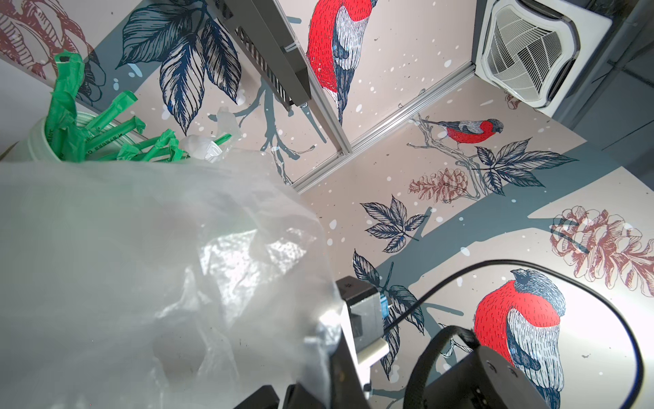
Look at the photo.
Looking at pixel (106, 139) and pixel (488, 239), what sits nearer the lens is pixel (106, 139).
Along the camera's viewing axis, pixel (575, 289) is 516 millimetres out.
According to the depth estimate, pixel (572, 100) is 587 millimetres from the camera.
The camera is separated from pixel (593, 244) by 527 millimetres.
